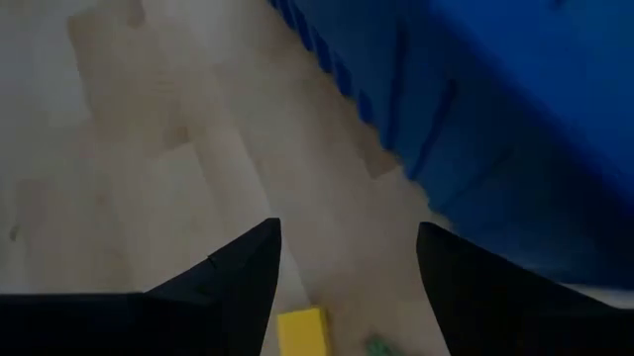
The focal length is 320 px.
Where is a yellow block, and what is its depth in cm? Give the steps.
Location: (302, 329)
Endpoints: (278, 335), (327, 331)
Span in the image = sqrt((327 - 278)^2 + (335 - 331)^2) = 49 px
Real span ≈ 3.3 cm
Distance from the camera = focal length * real span / span in the image = 320 * 3.3 / 49 = 21.6 cm
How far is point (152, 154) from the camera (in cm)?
29.4
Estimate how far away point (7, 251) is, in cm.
28.1
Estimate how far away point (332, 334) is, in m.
0.23
